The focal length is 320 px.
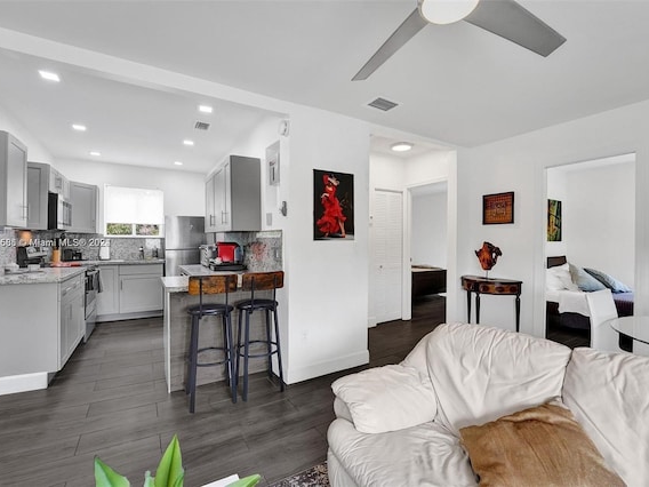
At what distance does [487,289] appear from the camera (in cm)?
379

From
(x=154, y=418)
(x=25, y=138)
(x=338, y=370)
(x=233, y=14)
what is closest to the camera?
(x=233, y=14)

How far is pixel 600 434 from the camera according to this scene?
3.96ft

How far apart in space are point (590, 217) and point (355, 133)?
5.03 meters

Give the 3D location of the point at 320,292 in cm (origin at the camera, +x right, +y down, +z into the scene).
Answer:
(-4, 49, 324)

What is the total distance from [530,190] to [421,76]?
2.21 metres

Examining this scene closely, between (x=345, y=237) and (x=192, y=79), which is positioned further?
(x=345, y=237)

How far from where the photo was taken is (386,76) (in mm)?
2527

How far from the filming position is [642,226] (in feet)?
9.50

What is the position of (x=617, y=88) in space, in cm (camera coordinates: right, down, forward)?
(246, -130, 265)

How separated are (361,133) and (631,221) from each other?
515 centimetres

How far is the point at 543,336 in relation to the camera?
3.69 m

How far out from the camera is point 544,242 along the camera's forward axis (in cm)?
370

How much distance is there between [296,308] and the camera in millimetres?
3099

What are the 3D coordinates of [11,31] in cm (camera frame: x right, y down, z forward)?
(-199, -135, 208)

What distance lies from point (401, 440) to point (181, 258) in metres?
5.34

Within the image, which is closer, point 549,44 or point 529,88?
point 549,44

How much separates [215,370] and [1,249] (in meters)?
2.67

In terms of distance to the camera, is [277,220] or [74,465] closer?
[74,465]

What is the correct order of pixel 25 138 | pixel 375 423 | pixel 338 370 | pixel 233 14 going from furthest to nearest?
pixel 25 138 → pixel 338 370 → pixel 233 14 → pixel 375 423

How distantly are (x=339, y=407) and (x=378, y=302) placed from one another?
141 inches

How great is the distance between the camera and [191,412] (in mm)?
2554

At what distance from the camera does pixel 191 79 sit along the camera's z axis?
263 cm
